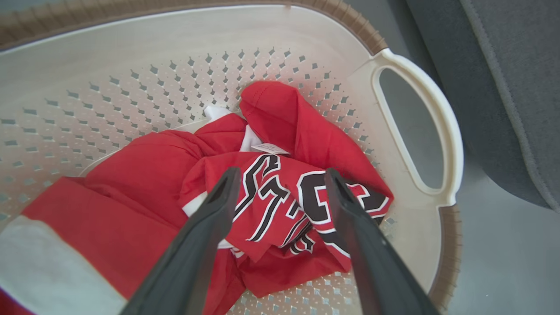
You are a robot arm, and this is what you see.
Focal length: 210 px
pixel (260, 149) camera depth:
19.1 cm.
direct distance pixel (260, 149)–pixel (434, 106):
13.3 cm.
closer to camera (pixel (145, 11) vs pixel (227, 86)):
Pixel (145, 11).
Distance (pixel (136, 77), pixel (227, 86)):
7.5 cm.
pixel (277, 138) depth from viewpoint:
20.8 cm.
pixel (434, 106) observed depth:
13.0 cm.
